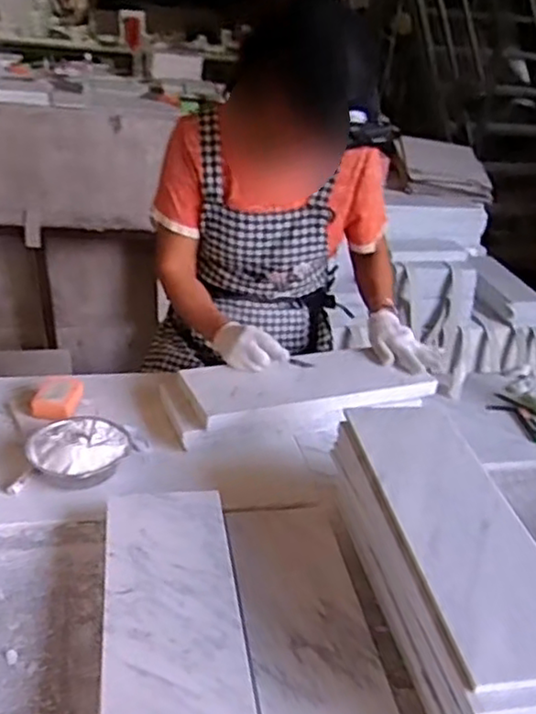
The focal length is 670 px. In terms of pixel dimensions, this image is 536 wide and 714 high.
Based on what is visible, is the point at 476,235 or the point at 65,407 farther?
the point at 476,235

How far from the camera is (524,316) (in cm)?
235.4

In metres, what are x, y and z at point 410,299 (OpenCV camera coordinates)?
(0.484, -0.195, 2.289)

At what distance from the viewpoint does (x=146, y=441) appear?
3.570ft

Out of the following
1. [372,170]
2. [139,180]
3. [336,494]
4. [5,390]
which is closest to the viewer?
[336,494]

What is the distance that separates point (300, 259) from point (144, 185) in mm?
764

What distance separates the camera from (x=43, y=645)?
75.7cm

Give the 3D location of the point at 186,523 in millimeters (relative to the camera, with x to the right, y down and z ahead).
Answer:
(-108, 221, 871)

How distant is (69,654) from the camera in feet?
2.47

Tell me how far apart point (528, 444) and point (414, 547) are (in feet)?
1.78

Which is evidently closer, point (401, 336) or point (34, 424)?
point (34, 424)

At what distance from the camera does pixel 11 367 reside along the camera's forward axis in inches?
81.03

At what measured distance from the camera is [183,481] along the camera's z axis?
1044 millimetres

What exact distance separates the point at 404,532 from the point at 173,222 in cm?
82.5

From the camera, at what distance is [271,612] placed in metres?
0.81

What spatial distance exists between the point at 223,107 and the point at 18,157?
31.94 inches

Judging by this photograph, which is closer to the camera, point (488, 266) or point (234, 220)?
point (234, 220)

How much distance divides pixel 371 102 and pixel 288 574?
74.5 cm

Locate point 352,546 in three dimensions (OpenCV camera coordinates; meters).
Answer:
(0.121, 0.271, 0.932)

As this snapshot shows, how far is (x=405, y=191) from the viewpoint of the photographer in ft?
9.29

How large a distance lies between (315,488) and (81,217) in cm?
120.3

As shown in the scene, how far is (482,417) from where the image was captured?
1.23 metres

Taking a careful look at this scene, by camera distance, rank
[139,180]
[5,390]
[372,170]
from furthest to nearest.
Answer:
[139,180] → [372,170] → [5,390]
